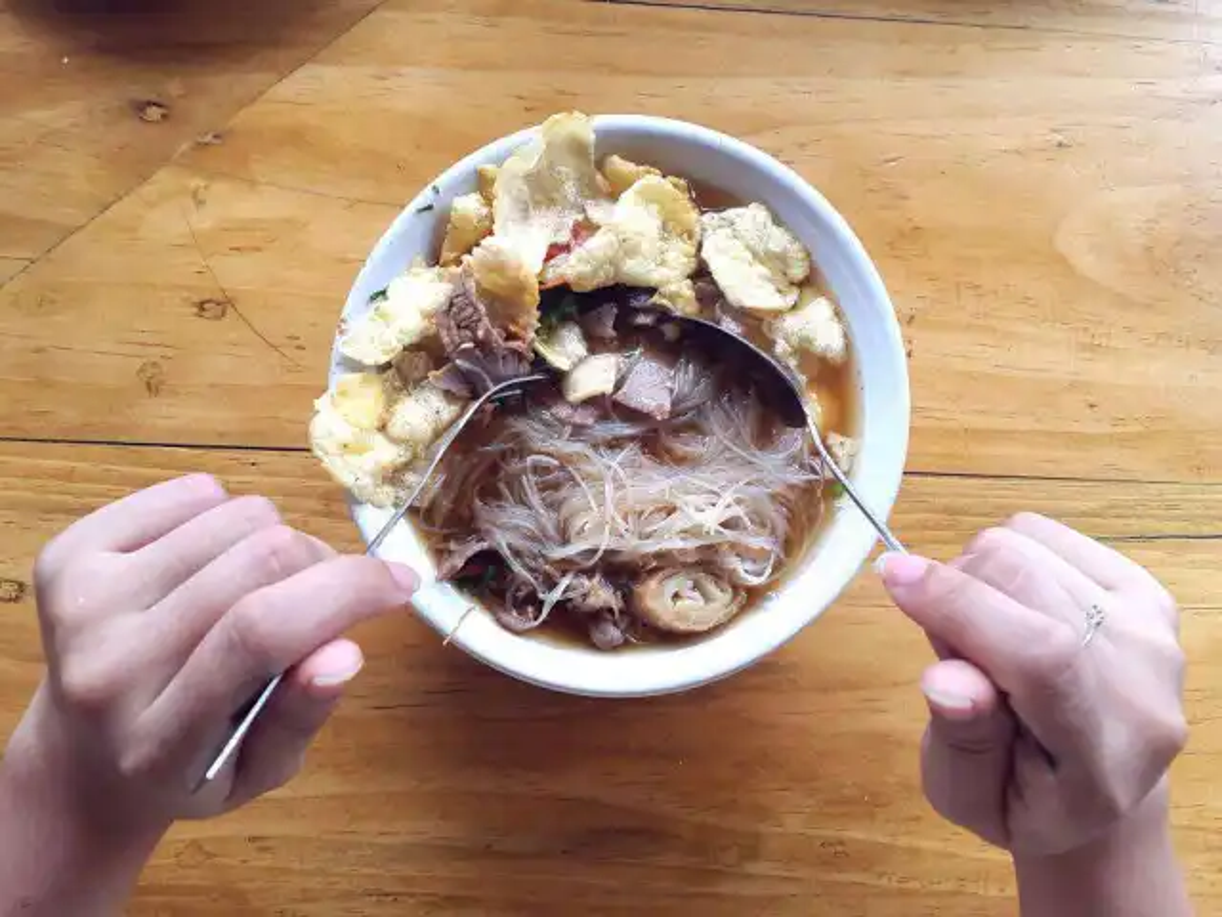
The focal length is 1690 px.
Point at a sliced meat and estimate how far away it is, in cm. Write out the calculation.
Position in the image: (466, 319)
Endpoints: (463, 270), (470, 342)
Size in the image = sqrt((470 - 463)**2 + (342 - 270)**2) = 72 px
Real size ~ 2.2 cm
Depth = focal length * real size / size in the image = 1690 * 2.2 / 72 = 51.6 cm
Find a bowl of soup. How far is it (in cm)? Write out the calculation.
Position in the image: (621, 411)
Endpoints: (535, 130), (701, 681)
Size in the image = sqrt((701 - 535)**2 + (681 - 130)**2) = 575 px
Real size ~ 18.1 cm
Depth = focal length * real size / size in the image = 1690 * 18.1 / 575 = 53.2 cm
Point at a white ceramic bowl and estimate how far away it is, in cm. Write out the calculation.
Position in the image: (869, 465)
Endpoints: (629, 694), (732, 138)
Size in the image = sqrt((732 - 629)**2 + (694 - 138)**2) = 565 px
Real size ~ 17.5 cm
Depth = focal length * real size / size in the image = 1690 * 17.5 / 565 = 52.3 cm
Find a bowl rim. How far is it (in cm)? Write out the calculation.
Position in the image: (684, 654)
Endpoints: (604, 694), (701, 127)
Size in the image = sqrt((701 - 604)**2 + (694 - 127)**2) = 575 px
Real size ~ 17.6 cm
Depth = focal length * real size / size in the image = 1690 * 17.6 / 575 = 51.7 cm
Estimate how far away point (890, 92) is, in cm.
59.2
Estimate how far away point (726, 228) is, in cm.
53.1
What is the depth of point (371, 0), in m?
0.589
